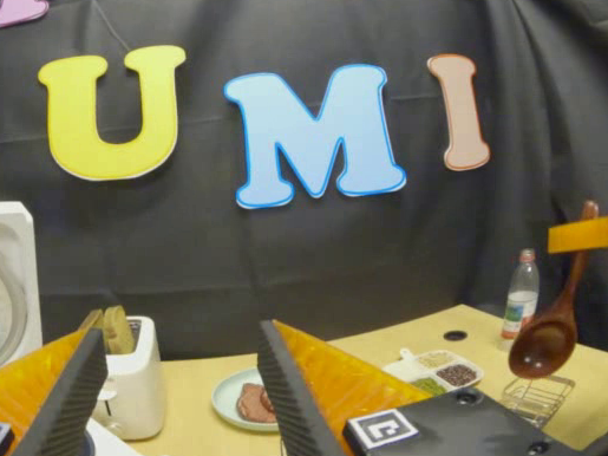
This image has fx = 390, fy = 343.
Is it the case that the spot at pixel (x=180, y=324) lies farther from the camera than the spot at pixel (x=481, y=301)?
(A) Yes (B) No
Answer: B
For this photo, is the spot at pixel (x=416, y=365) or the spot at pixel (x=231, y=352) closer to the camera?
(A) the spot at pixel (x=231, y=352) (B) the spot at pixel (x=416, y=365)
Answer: B
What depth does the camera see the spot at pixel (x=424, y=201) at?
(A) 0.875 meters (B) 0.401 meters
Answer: A
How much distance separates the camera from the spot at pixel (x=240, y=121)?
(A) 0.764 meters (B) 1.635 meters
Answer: A
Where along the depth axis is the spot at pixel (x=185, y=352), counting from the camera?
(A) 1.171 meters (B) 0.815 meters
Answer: B
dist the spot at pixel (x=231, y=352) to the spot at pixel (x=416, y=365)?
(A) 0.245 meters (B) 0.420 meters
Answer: B
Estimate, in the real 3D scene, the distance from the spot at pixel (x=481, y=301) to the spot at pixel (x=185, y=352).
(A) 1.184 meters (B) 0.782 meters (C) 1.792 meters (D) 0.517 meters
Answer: B
